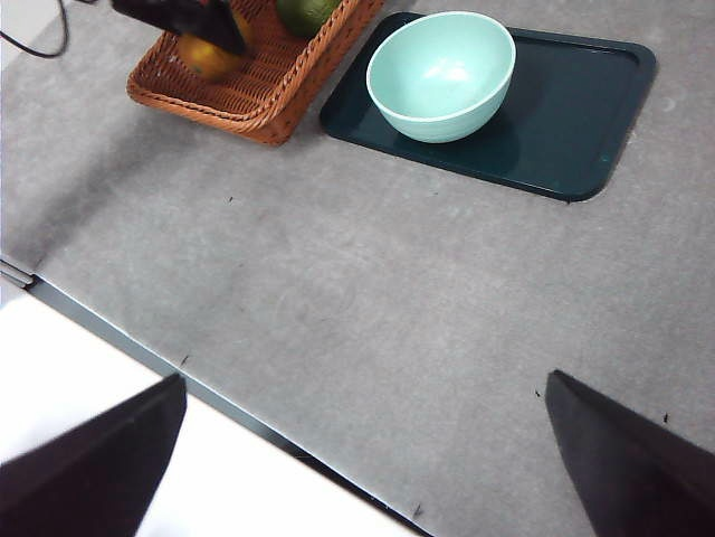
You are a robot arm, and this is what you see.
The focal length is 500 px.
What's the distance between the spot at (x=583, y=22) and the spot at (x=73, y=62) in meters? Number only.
0.618

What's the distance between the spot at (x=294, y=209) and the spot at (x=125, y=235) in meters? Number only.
0.176

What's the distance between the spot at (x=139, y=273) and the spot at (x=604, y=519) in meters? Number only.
0.452

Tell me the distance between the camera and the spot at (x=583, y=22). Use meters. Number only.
0.466

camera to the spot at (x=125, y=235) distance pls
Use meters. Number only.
0.495

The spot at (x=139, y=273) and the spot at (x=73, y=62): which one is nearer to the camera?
spot at (x=139, y=273)

